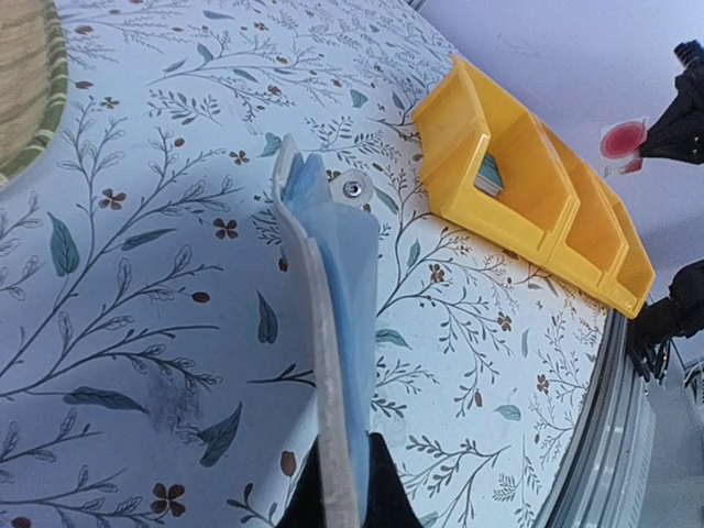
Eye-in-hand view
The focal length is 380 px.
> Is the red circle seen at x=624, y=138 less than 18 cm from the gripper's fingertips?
no
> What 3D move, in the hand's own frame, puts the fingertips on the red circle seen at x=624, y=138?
26.5 cm right, 7.1 cm up, 24.4 cm forward
